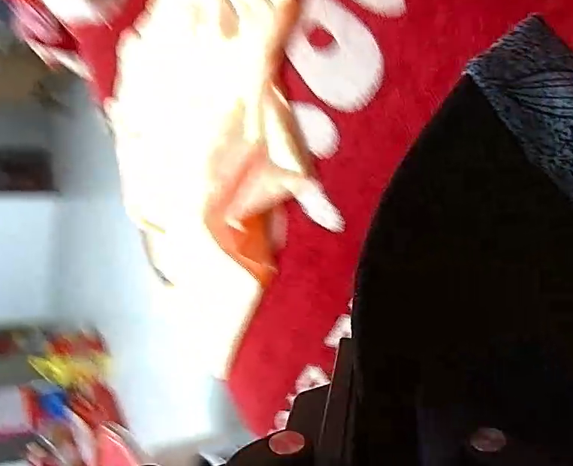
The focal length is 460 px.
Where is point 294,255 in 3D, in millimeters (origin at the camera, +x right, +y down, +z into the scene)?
(6, 18, 371)

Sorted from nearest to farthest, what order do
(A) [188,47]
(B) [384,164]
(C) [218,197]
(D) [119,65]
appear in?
(B) [384,164], (C) [218,197], (A) [188,47], (D) [119,65]

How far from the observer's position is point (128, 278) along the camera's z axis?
2145 millimetres

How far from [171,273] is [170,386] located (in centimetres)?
146.4

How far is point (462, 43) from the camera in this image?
264 millimetres

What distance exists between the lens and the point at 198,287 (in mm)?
486

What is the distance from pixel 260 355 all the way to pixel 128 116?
1.431ft

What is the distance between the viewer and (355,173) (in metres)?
0.326

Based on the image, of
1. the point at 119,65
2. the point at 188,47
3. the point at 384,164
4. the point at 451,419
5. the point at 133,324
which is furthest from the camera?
the point at 133,324

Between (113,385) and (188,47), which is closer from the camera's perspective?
(188,47)

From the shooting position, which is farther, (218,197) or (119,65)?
(119,65)

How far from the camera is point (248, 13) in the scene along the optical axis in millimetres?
423

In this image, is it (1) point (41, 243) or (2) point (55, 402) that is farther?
(1) point (41, 243)

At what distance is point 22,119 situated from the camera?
3.233 meters

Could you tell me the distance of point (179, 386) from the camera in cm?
176.0

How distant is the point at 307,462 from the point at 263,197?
11.47 inches

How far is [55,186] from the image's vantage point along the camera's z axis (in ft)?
10.875

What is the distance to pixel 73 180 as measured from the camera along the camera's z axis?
2.959m

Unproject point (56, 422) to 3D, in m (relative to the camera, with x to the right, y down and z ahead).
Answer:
(-1.515, 1.154, 2.506)

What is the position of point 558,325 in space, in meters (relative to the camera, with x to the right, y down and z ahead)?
(0.092, 0.032, 0.137)

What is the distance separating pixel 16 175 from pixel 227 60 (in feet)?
11.410

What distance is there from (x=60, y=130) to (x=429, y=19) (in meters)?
3.636

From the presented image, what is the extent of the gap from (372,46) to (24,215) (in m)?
3.570
